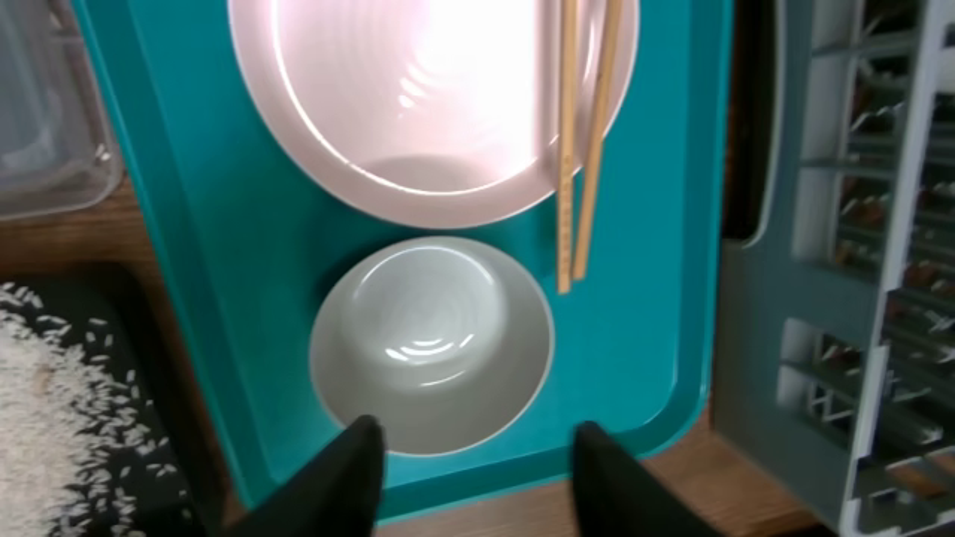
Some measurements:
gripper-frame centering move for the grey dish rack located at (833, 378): 0.19 m right, 0.09 m down.
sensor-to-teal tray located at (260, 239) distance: 0.25 m.
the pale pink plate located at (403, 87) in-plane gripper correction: 0.04 m left, 0.05 m up.
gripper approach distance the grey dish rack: 0.14 m.
